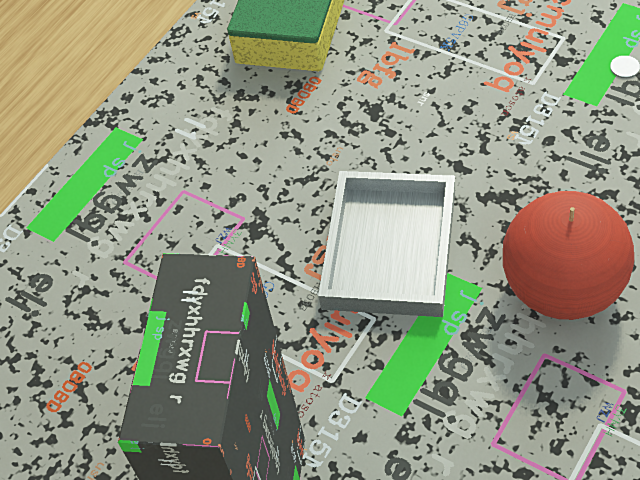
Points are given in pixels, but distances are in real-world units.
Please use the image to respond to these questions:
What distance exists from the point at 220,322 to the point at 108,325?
251 mm

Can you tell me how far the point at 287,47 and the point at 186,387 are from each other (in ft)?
1.309

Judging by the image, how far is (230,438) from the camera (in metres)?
0.487

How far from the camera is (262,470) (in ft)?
1.820

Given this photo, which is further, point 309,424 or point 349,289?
point 349,289

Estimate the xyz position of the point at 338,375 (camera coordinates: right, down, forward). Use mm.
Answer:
(11, 81, 697)

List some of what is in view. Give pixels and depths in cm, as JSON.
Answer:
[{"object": "box", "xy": [211, 379], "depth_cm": 48.7}, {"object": "tray", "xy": [388, 244], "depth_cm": 74.6}]

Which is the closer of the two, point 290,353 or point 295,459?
point 295,459

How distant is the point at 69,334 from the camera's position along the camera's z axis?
0.736 m

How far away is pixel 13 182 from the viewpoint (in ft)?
5.688

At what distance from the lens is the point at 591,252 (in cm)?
65.0

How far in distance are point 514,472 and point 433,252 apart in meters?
0.156

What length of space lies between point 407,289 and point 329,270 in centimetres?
5.0

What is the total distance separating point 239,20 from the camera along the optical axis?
836 millimetres

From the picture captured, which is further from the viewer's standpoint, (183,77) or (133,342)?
(183,77)

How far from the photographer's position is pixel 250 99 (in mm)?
837

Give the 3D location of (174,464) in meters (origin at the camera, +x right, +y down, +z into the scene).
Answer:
(-0.061, 0.094, 0.487)

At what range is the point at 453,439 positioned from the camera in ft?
2.181
